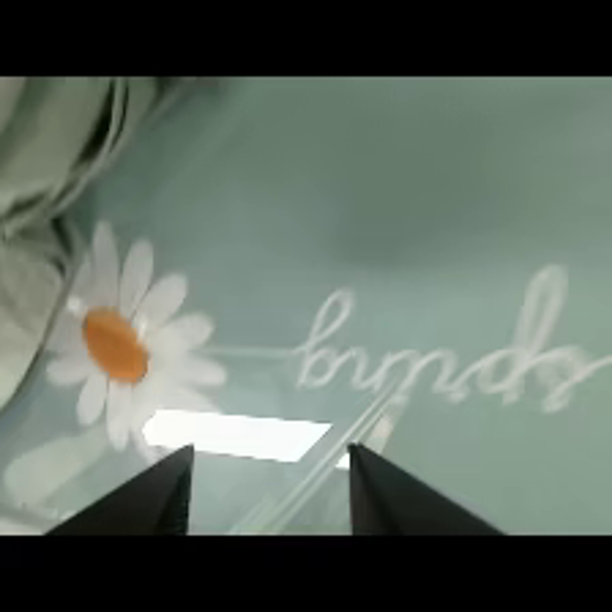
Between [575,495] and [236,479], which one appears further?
[236,479]

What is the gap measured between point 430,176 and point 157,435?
0.606 feet

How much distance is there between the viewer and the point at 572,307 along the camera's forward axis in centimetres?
18.1

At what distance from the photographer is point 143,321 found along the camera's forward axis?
27.8 centimetres

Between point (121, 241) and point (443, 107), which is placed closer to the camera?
point (443, 107)

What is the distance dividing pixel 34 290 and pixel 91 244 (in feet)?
0.176

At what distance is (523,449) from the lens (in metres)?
0.207

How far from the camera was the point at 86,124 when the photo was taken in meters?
0.249

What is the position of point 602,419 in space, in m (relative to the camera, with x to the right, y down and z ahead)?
(0.101, 0.024, 0.189)

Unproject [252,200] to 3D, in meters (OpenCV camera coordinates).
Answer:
(-0.005, -0.050, 0.223)

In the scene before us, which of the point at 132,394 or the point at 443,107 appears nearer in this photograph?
the point at 443,107

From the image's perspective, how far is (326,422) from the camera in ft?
0.810

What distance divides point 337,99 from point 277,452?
0.473 ft

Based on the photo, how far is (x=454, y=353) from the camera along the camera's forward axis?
0.677 ft

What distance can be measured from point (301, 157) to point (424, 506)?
120 mm

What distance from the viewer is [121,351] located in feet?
0.967

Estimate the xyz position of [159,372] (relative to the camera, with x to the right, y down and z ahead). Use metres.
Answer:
(-0.049, 0.015, 0.287)

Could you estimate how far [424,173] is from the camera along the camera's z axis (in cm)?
18.9

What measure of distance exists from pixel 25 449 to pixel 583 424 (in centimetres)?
31.1

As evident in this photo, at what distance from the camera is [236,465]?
285 millimetres

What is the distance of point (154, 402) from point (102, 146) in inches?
4.66
